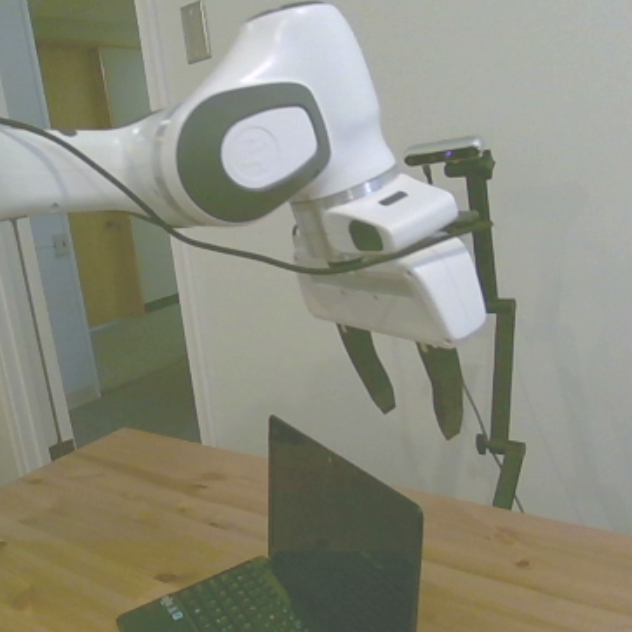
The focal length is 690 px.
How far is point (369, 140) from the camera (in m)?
0.497
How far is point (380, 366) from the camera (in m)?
0.635
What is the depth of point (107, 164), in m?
0.534
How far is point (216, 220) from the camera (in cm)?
47.3
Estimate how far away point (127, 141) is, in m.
0.539
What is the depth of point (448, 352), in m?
0.535
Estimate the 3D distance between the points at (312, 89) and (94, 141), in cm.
17.2
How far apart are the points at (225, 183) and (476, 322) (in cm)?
20.2
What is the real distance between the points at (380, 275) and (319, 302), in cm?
10.7
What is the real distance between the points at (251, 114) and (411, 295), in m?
0.174
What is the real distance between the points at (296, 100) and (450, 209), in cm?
13.1
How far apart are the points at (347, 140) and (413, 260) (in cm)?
9.9
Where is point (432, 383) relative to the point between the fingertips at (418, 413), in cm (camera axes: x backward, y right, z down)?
6.2, -0.6, -2.9
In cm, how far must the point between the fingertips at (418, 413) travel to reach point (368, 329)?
8.6
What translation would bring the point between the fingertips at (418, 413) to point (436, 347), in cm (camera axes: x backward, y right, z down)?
8.9, -1.1, -5.8
